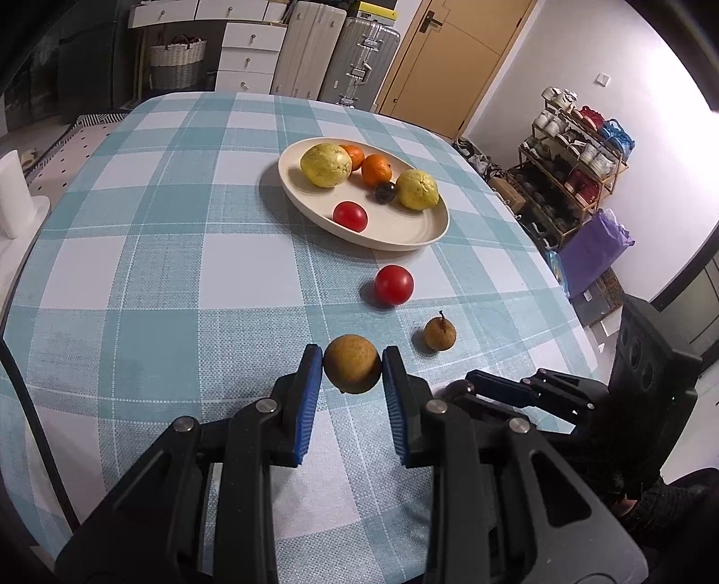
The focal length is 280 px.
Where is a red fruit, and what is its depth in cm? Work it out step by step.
Location: (393, 282)
Edge pixels: (394, 265), (394, 305)
Apparent size = 305 - 265 = 40 px
Physical size ≈ 3.6 cm
Depth = focal length · physical size / apparent size = 280 · 3.6 / 40 = 25.2 cm
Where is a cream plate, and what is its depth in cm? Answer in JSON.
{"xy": [395, 227], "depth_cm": 33.5}
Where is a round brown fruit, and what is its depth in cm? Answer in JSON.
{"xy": [353, 365], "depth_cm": 11.1}
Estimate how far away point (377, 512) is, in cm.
14.4
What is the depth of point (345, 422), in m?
0.182
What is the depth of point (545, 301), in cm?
38.1
